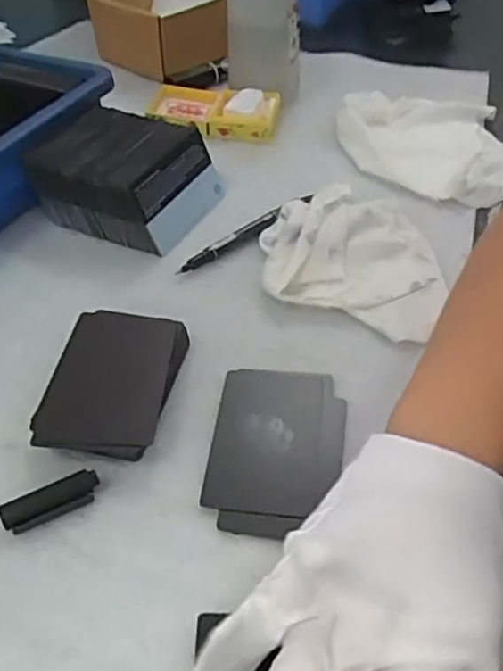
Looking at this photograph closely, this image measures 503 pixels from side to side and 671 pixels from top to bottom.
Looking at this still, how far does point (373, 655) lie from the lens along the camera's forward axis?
0.735ft

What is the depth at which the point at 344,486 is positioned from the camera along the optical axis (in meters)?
0.279

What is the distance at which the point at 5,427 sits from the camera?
35.4cm

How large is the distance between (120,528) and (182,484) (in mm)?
35

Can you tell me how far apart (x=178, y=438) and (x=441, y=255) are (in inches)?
8.44

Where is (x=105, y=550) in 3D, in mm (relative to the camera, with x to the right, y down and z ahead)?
(-64, 95, 297)

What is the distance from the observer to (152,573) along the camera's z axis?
288 mm

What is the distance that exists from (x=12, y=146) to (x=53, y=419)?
0.199 m

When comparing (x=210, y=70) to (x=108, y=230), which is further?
(x=210, y=70)

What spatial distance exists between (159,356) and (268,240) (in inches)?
4.90

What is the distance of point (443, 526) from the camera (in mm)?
248

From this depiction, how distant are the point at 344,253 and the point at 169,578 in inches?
9.01

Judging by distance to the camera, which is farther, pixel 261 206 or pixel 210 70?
pixel 210 70

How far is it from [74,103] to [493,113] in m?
0.346

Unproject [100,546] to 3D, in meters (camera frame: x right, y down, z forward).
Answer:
(-0.067, 0.094, 0.299)

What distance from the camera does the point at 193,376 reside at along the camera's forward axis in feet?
1.221

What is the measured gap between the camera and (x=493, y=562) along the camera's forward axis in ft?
0.800

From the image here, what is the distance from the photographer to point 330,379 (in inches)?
14.43

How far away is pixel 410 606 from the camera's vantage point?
0.232m

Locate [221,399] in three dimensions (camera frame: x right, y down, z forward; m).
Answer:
(-0.016, 0.034, 0.361)

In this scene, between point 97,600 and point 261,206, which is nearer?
point 97,600

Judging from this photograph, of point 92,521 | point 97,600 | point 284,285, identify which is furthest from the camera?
point 284,285

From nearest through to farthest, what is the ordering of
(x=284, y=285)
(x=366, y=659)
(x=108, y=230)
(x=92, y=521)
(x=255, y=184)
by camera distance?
(x=366, y=659), (x=92, y=521), (x=284, y=285), (x=108, y=230), (x=255, y=184)
